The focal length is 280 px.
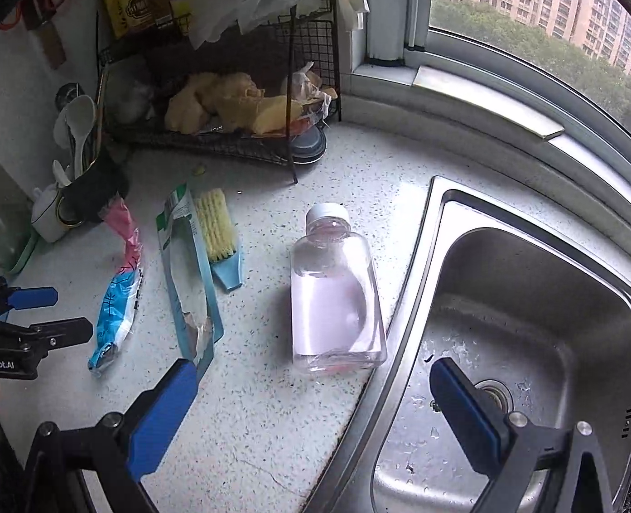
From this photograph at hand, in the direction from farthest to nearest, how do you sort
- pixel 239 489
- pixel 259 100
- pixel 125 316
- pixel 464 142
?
pixel 464 142, pixel 259 100, pixel 125 316, pixel 239 489

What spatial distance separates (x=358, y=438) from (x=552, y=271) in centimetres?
33.2

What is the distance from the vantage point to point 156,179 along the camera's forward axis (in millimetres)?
346

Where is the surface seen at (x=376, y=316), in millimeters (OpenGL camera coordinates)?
(42, -41, -182)

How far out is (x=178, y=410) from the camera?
3.14 inches

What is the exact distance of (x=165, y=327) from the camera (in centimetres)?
23.0

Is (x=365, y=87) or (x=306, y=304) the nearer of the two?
(x=306, y=304)

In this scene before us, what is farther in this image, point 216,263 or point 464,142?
point 464,142

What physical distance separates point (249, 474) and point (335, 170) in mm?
323

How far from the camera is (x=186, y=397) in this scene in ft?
0.288

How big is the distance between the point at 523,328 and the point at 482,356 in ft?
0.338

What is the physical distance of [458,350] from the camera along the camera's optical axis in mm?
372

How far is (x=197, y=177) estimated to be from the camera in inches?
13.20

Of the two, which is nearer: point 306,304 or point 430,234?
point 306,304

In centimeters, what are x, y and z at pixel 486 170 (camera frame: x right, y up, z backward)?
(23.7, 12.6, -32.2)

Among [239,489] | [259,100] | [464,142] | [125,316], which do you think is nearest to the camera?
[239,489]

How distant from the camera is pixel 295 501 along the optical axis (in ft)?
0.480

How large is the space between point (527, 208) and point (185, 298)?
41.4cm

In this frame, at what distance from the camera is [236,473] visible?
0.161 m

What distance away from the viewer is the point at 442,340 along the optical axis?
0.381m

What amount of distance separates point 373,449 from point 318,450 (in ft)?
0.138

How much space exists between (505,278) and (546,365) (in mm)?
214

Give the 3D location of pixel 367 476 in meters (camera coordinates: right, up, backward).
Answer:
(0.040, -0.164, -0.157)
